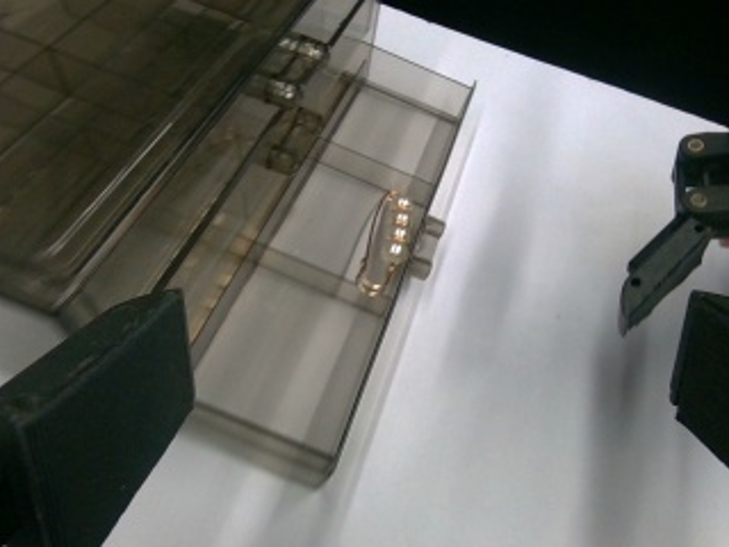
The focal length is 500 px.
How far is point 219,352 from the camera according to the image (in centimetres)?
21.2

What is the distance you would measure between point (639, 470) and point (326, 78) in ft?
0.73

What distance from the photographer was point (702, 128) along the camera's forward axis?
33.2 centimetres

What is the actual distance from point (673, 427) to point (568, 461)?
0.06 m

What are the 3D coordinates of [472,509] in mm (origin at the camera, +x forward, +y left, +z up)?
(194, -43, -94)

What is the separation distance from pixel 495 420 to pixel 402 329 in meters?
0.06

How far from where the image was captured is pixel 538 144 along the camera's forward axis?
30.2 cm

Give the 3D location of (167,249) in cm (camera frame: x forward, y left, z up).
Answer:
(14.4, 5.6, 0.7)

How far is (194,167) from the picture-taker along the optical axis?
0.14 metres

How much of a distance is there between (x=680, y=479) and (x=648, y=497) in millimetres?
19

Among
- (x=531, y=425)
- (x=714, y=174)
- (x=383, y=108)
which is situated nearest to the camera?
(x=714, y=174)

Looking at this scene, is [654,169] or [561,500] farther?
[654,169]

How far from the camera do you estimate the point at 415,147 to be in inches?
11.18

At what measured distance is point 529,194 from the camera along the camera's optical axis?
11.04 inches

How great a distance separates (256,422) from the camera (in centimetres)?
19.9

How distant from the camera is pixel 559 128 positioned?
1.022ft

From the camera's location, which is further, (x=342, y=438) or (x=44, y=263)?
(x=342, y=438)

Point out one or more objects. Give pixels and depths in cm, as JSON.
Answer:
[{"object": "small handle", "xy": [420, 267], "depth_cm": 22.6}, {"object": "drawer", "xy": [326, 297], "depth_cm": 23.0}]
